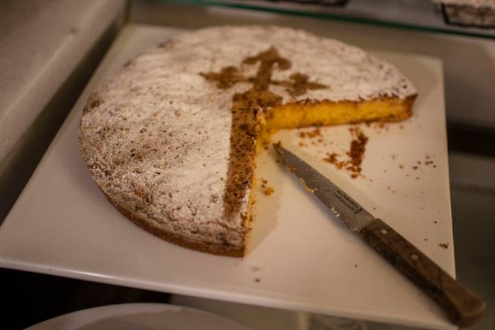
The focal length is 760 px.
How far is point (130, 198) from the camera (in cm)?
54.7
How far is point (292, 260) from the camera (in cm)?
53.6
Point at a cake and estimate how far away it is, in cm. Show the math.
Location: (221, 122)
Edge pixels: (92, 177), (378, 59)
Size in the image = sqrt((378 - 92)^2 + (177 - 59)^2) = 309 px
True size ≈ 24.9 cm
Distance = focal length * true size / size in the image = 760 * 24.9 / 309 = 61.2 cm
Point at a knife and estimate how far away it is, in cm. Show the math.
Location: (389, 244)
Edge pixels: (273, 145), (480, 318)
Size in the image = sqrt((480 - 273)^2 + (318 - 145)^2) = 270 px
True size ≈ 18.6 cm
Distance = focal length * true size / size in the image = 760 * 18.6 / 270 = 52.4 cm
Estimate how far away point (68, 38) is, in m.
0.628
